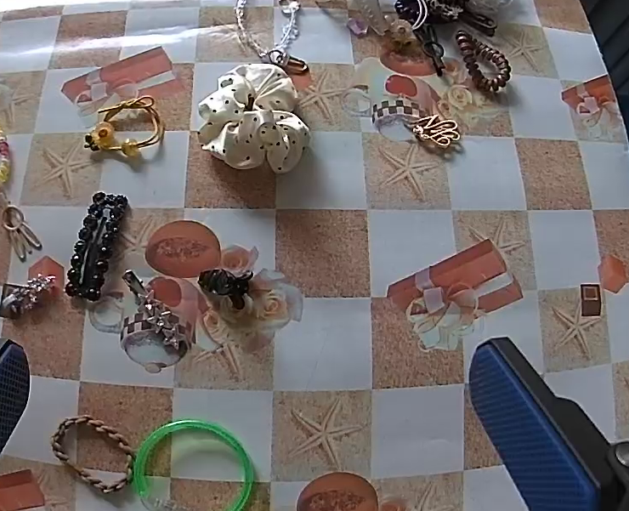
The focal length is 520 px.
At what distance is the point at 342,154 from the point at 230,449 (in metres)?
0.226

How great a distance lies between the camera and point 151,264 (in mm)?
354

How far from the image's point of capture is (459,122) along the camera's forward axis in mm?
406

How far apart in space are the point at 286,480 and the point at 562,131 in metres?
0.357

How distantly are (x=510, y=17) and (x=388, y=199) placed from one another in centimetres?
23.9

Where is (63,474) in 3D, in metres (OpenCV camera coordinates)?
(-0.166, 0.157, 0.308)

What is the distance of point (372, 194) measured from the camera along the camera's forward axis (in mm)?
383

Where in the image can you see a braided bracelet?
[92,452]

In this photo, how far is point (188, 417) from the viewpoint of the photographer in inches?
12.97

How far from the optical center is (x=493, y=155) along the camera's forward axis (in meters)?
0.401

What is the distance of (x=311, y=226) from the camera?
14.67 inches

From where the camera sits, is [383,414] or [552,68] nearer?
[383,414]

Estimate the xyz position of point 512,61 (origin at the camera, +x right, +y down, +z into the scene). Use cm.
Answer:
(18.6, -16.9, 42.9)

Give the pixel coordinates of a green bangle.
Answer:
(197, 474)

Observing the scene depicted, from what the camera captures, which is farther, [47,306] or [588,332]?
[588,332]

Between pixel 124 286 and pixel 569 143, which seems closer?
pixel 124 286

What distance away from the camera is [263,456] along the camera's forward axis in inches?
12.89

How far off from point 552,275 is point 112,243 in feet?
1.087

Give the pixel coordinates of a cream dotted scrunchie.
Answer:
(255,116)

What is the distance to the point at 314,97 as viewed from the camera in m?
0.400
